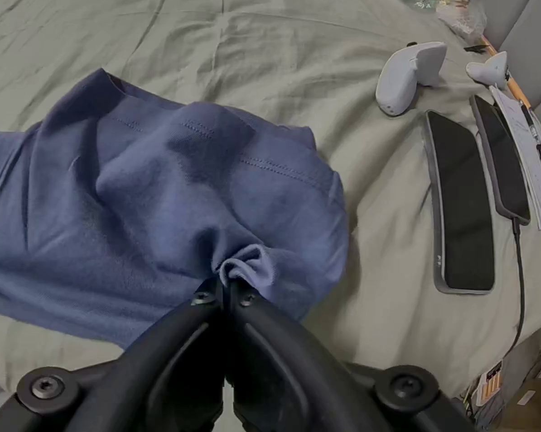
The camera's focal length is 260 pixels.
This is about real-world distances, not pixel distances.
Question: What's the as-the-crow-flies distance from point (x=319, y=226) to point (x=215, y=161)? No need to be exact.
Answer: 7cm

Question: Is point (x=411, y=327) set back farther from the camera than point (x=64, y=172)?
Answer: yes

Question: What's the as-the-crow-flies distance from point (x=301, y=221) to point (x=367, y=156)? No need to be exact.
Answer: 8cm

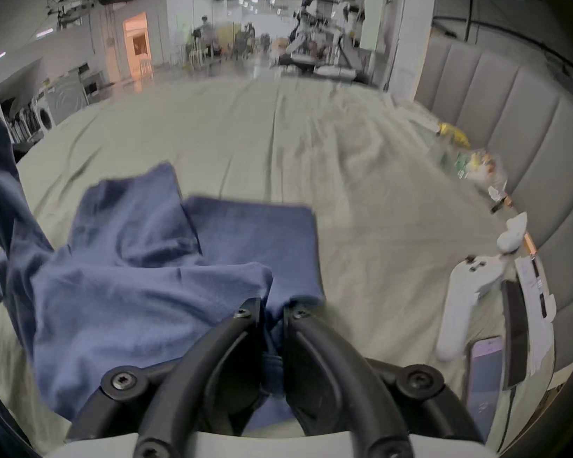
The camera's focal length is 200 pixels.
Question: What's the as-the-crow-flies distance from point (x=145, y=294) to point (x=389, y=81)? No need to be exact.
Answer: 361cm

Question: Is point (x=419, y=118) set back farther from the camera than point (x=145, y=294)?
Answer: yes

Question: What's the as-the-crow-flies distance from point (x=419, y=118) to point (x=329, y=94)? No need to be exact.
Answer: 29cm

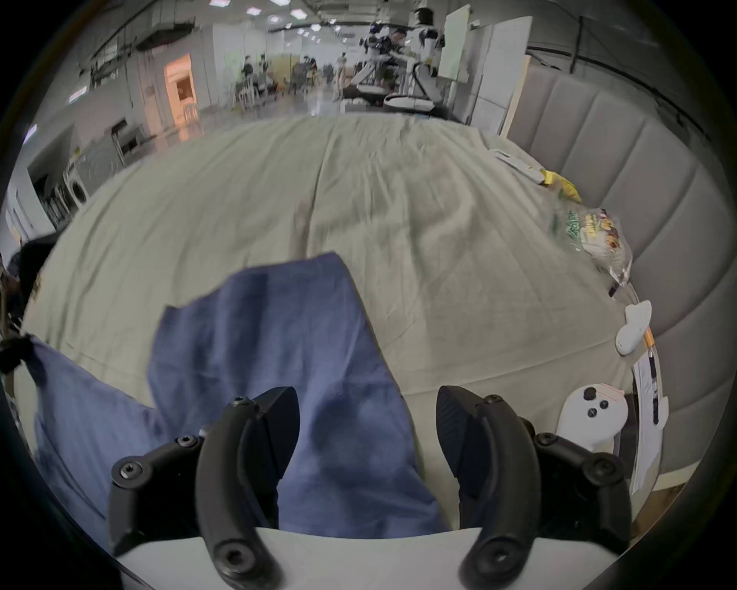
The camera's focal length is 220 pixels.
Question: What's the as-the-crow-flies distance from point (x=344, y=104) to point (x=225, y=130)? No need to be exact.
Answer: 250cm

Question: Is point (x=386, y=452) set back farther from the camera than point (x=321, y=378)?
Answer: no

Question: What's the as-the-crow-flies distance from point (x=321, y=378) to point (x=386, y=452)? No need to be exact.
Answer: 6cm

